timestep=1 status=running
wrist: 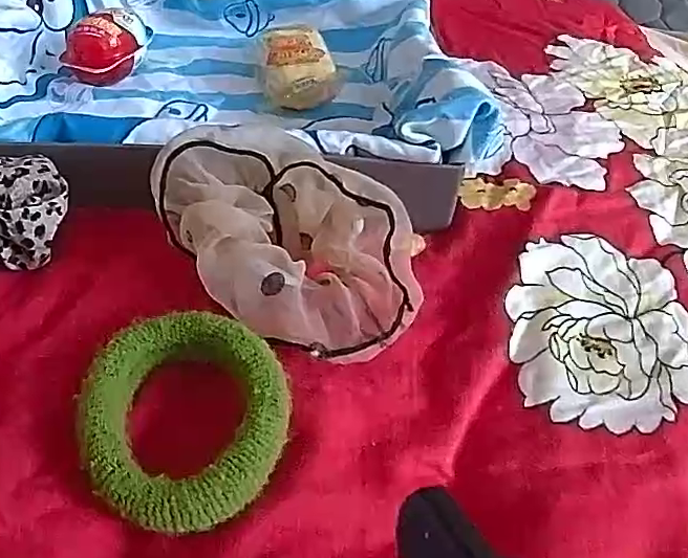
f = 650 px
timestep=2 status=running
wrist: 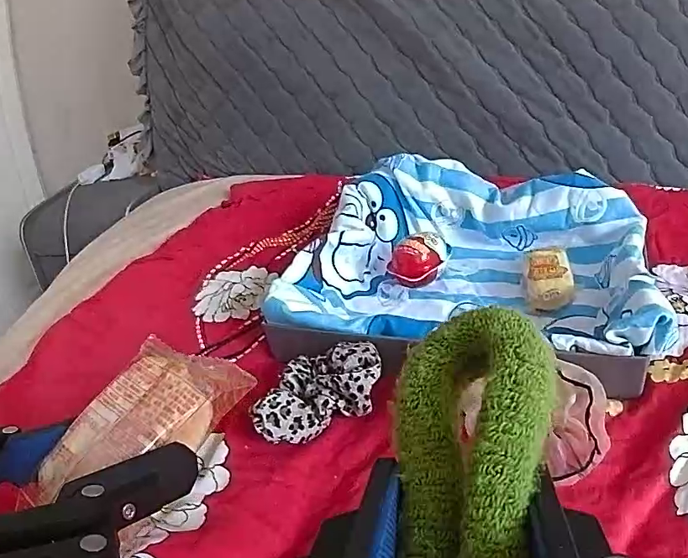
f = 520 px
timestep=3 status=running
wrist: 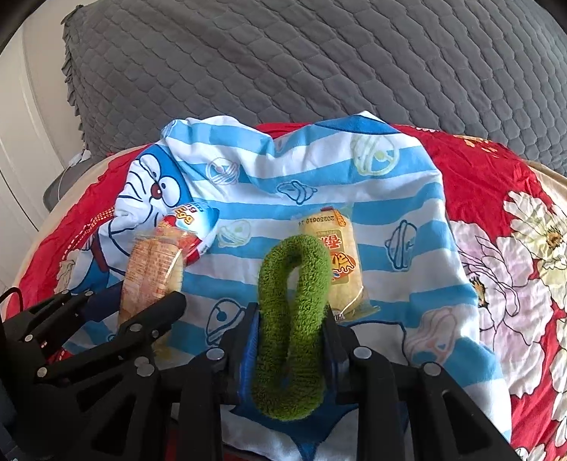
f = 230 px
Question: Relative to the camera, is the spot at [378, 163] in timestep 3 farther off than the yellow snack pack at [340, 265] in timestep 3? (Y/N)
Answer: Y

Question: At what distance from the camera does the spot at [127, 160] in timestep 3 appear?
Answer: Looks like 36.5 centimetres.

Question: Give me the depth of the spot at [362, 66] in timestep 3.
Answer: The depth is 32.9 centimetres.

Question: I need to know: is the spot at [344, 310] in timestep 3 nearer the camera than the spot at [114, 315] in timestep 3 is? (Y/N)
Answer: Y

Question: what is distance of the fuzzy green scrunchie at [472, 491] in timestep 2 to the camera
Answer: 9.0 centimetres from the camera.

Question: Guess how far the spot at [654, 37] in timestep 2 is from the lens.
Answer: Approximately 58.3 centimetres.

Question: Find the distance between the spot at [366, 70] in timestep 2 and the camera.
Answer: About 76.6 centimetres.

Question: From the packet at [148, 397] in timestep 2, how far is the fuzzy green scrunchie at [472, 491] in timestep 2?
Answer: 12.6 centimetres or so.

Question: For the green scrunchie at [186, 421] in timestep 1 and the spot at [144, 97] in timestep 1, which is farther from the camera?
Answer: I think the spot at [144, 97] in timestep 1.

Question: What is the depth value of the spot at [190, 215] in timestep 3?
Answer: It's roughly 17.6 centimetres from the lens.

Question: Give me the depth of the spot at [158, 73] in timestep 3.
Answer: 38.2 centimetres, roughly.

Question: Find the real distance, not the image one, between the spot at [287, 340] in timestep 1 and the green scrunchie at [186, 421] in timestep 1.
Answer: Approximately 4.6 centimetres.

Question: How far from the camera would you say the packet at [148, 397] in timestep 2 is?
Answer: The camera is 17.2 centimetres from the packet at [148, 397] in timestep 2.

